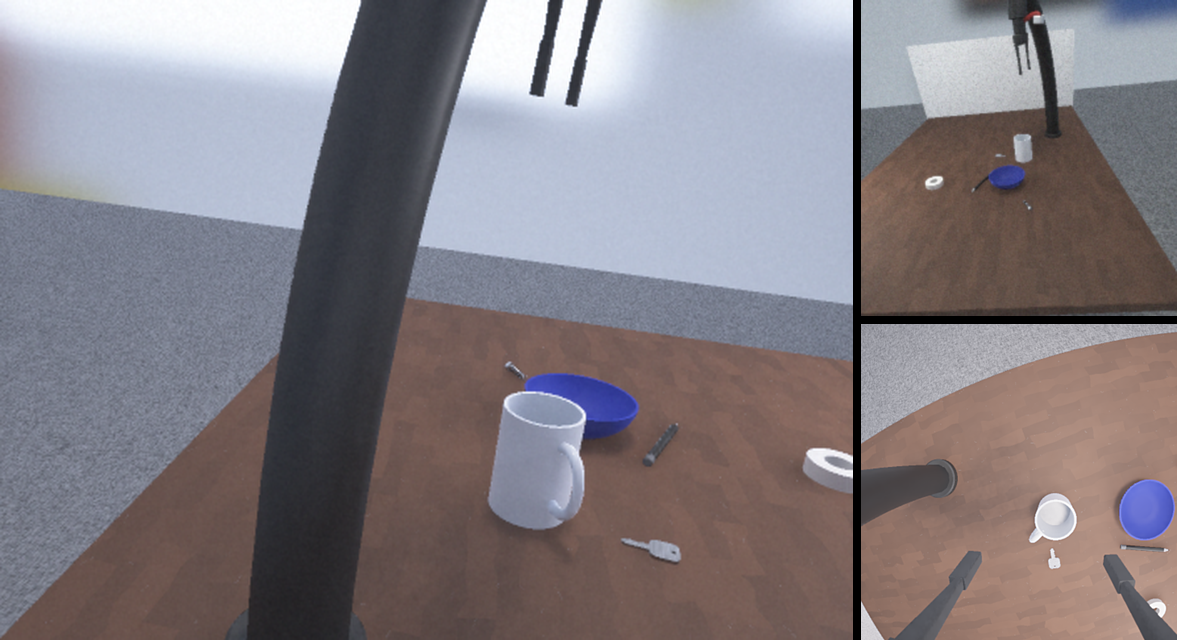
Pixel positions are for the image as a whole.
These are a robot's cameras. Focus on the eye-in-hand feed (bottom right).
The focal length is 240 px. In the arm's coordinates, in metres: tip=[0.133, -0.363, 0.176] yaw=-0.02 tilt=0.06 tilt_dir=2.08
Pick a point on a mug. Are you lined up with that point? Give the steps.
Mug: at (1054, 518)
Going straight down, the gripper lands at: (1048, 502)
Error right in the image: about 0.013 m
Error up in the image: about -0.051 m
Image right, in the arm's axes = (cos(yaw), sin(yaw)) = (cos(-0.02), sin(-0.02)) = (1.000, -0.020)
Image up, in the arm's axes = (-sin(yaw), cos(yaw)) = (0.020, 1.000)
Move = error right * image right + error up * image up = 0.013 * (1.000, -0.020) + (-0.051) * (0.020, 1.000) = (0.012, -0.051) m
Target = tip + move = (0.133, -0.363) + (0.012, -0.051) = (0.145, -0.414) m
Distance to move = sqrt(0.012^2 + (-0.051)^2) = 0.052 m
Lined up (within 0.02 m)? 0.052 >= 0.02, so no
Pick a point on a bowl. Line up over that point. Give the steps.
Bowl: at (1147, 509)
Going straight down, the gripper lands at: (1048, 502)
Error right in the image: about 0.229 m
Error up in the image: about -0.027 m
Image right, in the arm's axes = (cos(yaw), sin(yaw)) = (cos(-0.02), sin(-0.02)) = (1.000, -0.020)
Image up, in the arm's axes = (-sin(yaw), cos(yaw)) = (0.020, 1.000)
Move = error right * image right + error up * image up = 0.229 * (1.000, -0.020) + (-0.027) * (0.020, 1.000) = (0.228, -0.032) m
Target = tip + move = (0.133, -0.363) + (0.228, -0.032) = (0.361, -0.395) m
Distance to move = sqrt(0.228^2 + (-0.032)^2) = 0.230 m
Lined up already (within 0.02 m)? 0.230 >= 0.02, so no
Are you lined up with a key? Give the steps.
Key: at (1054, 561)
Going straight down, the gripper lands at: (1048, 502)
Error right in the image: about 0.016 m
Error up in the image: about -0.153 m
Image right, in the arm's axes = (cos(yaw), sin(yaw)) = (cos(-0.02), sin(-0.02)) = (1.000, -0.020)
Image up, in the arm's axes = (-sin(yaw), cos(yaw)) = (0.020, 1.000)
Move = error right * image right + error up * image up = 0.016 * (1.000, -0.020) + (-0.153) * (0.020, 1.000) = (0.013, -0.153) m
Target = tip + move = (0.133, -0.363) + (0.013, -0.153) = (0.146, -0.516) m
Distance to move = sqrt(0.013^2 + (-0.153)^2) = 0.154 m
Lined up (within 0.02 m)? 0.154 >= 0.02, so no
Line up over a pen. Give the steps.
Pen: at (1142, 548)
Going straight down, the gripper lands at: (1048, 502)
Error right in the image: about 0.224 m
Error up in the image: about -0.120 m
Image right, in the arm's axes = (cos(yaw), sin(yaw)) = (cos(-0.02), sin(-0.02)) = (1.000, -0.020)
Image up, in the arm's axes = (-sin(yaw), cos(yaw)) = (0.020, 1.000)
Move = error right * image right + error up * image up = 0.224 * (1.000, -0.020) + (-0.120) * (0.020, 1.000) = (0.222, -0.124) m
Target = tip + move = (0.133, -0.363) + (0.222, -0.124) = (0.355, -0.487) m
Distance to move = sqrt(0.222^2 + (-0.124)^2) = 0.254 m
Lined up already (within 0.02 m)? 0.254 >= 0.02, so no
